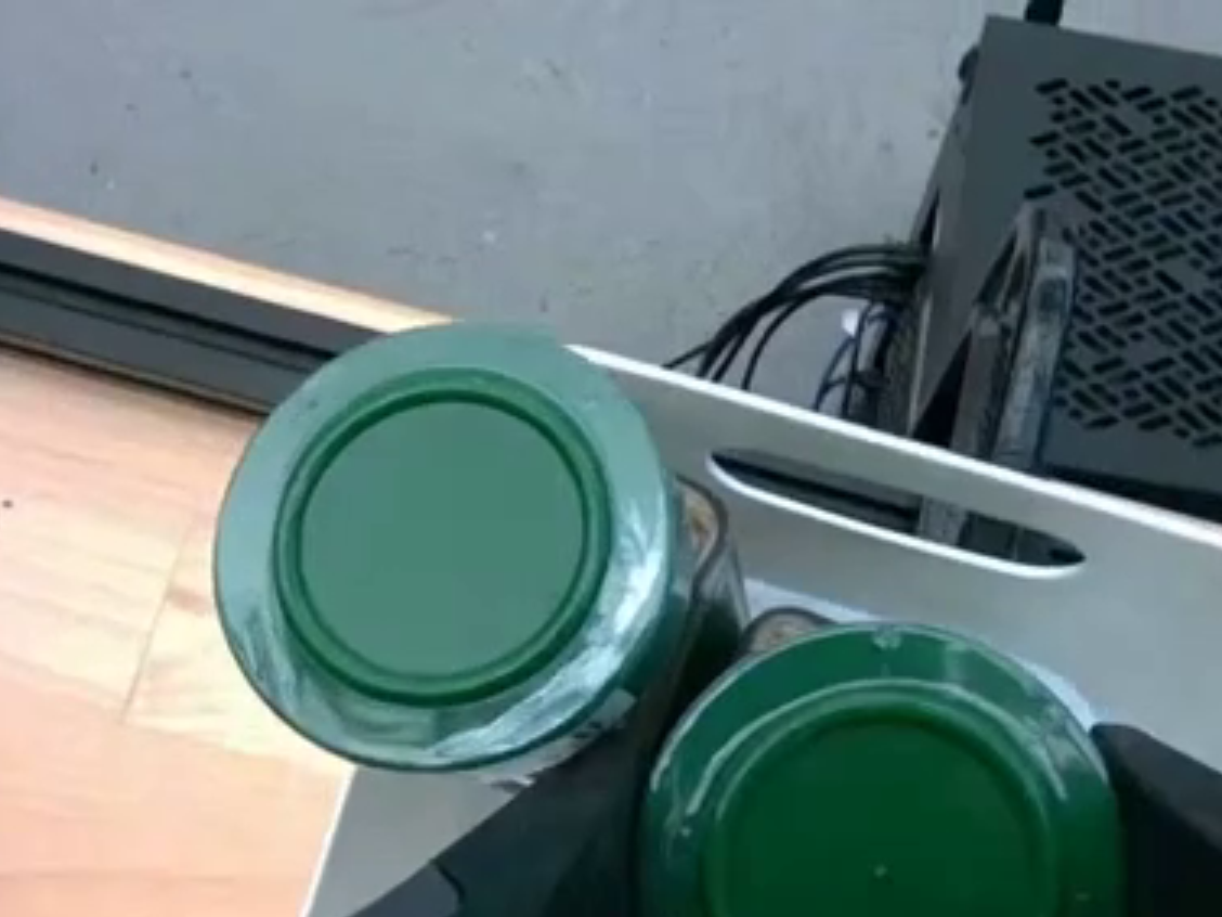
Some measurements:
### Horizontally in the photo, is the path from the white tray at (1194,603) to the green-lidded jar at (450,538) to the right or to the left?
(A) left
(B) right
A

### Is the green-lidded jar narrow enough to go between the gripper's fingers at their full opening of 0.02 m?
(A) Yes
(B) No
B

### Which way, closer to the camera or farther from it, must the white tray at (1194,603) be carried to arrive at the green-lidded jar?
(A) farther
(B) closer
B

